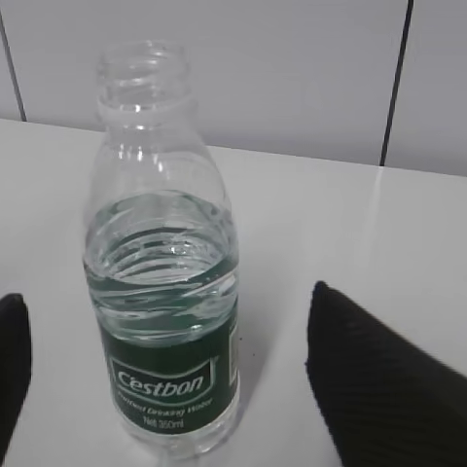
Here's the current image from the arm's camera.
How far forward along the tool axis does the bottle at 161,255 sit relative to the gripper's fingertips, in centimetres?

5.1 cm

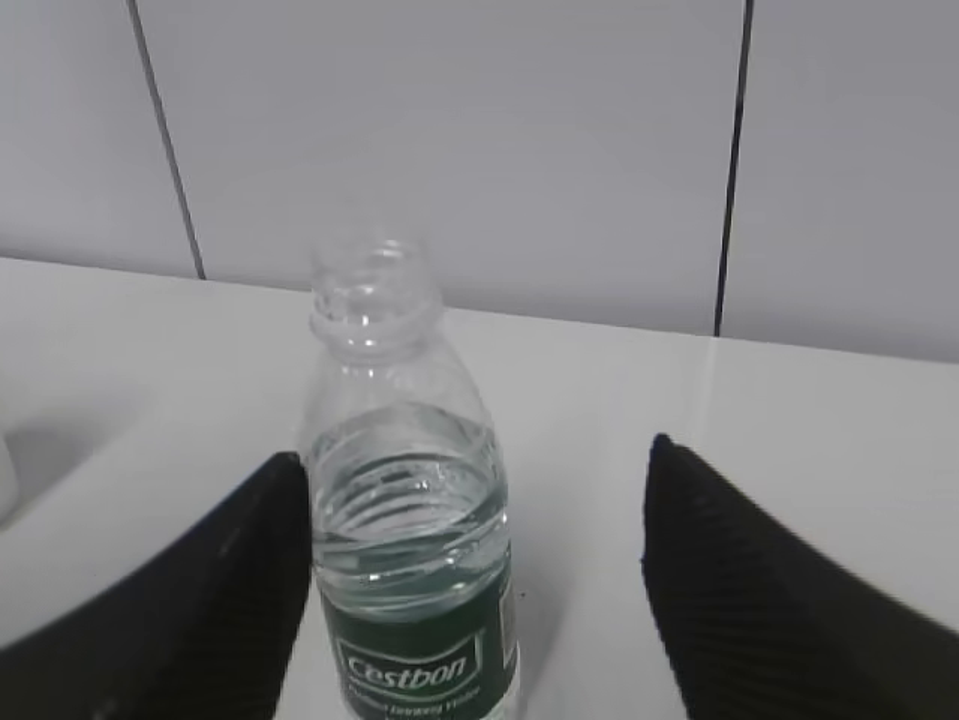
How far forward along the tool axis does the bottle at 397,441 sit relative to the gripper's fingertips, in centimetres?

6.8 cm

